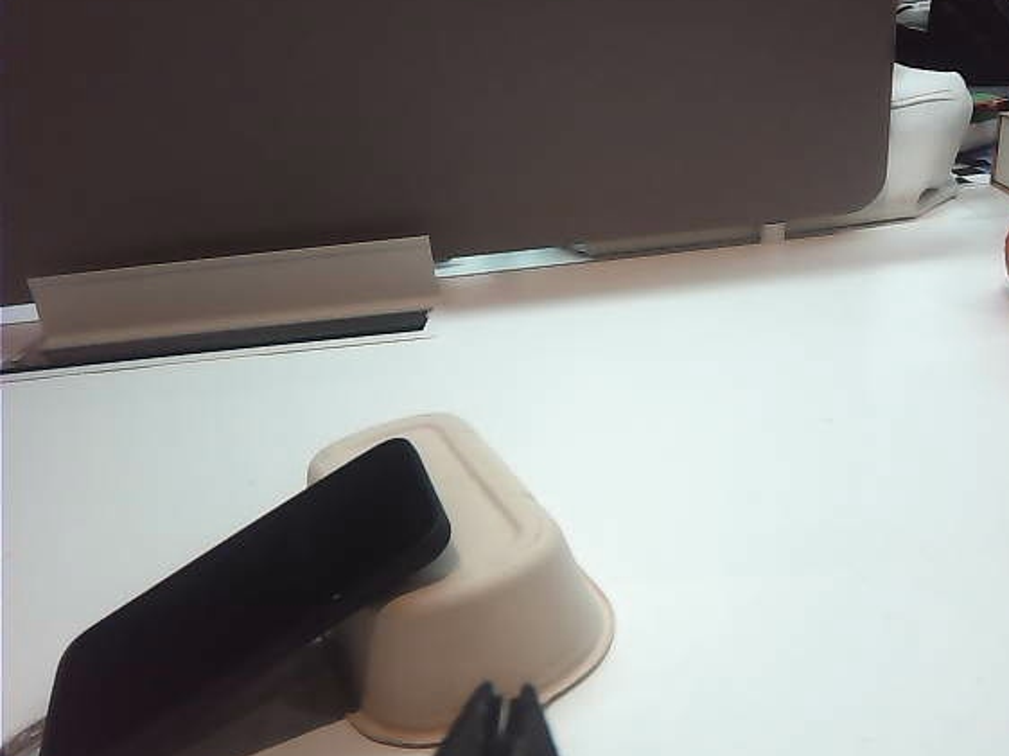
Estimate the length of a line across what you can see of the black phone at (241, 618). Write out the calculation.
Physical span ≈ 16.4 cm
Endpoints: (42, 747), (436, 493)
Span in pixels = √((436 − 42)² + (747 − 493)²) = 469 px
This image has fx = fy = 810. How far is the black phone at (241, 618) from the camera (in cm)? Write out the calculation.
Depth = focal length × physical span / span in pixels = 810 × 16.4 / 469 = 28.3 cm
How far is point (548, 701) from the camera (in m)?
0.311
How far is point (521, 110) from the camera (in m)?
0.711
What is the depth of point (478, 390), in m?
0.563
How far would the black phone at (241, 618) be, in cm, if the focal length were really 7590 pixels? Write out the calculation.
Depth = focal length × physical span / span in pixels = 7590 × 16.4 / 469 = 265.4 cm
